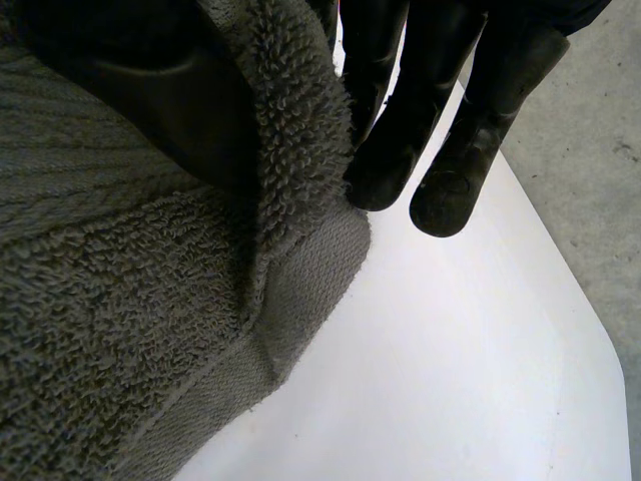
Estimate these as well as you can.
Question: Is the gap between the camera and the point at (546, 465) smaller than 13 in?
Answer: yes

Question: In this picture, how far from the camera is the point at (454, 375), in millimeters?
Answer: 203 mm

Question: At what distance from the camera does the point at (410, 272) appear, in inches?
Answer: 8.3 in

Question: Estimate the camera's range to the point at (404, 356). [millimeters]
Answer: 181 mm

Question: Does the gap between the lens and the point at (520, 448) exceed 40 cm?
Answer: no

